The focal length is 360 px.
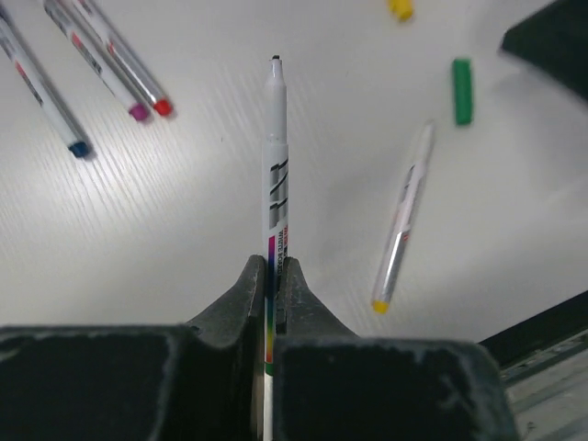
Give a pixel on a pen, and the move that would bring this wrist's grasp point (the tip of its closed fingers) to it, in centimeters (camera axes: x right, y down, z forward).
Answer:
(275, 138), offset (-0.8, -5.0, -1.8)

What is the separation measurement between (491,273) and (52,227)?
289 mm

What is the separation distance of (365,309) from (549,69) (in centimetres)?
16.7

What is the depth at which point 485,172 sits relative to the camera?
24.1cm

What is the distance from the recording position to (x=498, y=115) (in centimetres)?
24.2

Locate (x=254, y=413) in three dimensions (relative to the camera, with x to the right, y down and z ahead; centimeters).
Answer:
(-0.8, 3.9, 7.2)

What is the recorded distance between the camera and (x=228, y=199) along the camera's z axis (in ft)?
0.764

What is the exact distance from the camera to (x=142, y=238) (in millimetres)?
230

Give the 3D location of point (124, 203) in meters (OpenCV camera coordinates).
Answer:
(-0.108, -0.012, 0.230)

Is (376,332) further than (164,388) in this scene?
Yes

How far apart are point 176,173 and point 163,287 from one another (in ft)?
0.242

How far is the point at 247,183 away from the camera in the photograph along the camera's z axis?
0.234 m

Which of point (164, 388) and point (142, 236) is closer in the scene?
point (164, 388)

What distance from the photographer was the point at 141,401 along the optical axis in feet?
0.099

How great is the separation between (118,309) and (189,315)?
0.046 m

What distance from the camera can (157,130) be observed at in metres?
0.231

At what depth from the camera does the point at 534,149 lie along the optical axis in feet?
0.797
